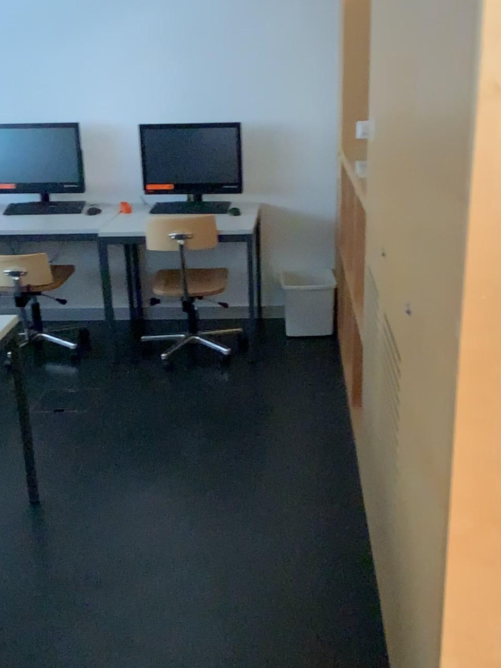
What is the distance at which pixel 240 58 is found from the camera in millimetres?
4674

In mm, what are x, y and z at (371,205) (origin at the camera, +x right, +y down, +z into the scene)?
(337, -356, 2278)

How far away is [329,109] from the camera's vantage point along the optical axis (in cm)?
476

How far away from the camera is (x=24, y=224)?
437 centimetres

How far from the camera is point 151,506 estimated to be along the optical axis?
3.00 metres

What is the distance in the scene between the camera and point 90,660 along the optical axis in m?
2.22

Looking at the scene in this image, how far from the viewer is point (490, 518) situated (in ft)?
4.32

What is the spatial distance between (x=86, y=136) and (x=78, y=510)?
264 cm

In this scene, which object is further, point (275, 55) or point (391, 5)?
point (275, 55)

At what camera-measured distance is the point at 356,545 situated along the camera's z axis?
2.71 metres

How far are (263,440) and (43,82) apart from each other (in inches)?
104

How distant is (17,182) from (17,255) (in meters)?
0.44

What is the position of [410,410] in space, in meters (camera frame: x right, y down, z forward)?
(0.38, 0.18, 1.93)

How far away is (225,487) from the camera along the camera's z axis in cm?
312

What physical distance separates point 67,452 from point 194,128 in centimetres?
211

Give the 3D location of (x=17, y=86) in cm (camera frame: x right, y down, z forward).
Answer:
(-136, -145, 478)

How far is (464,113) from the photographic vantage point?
1165 millimetres

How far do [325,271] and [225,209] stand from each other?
0.73 meters

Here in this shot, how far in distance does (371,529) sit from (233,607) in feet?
1.57
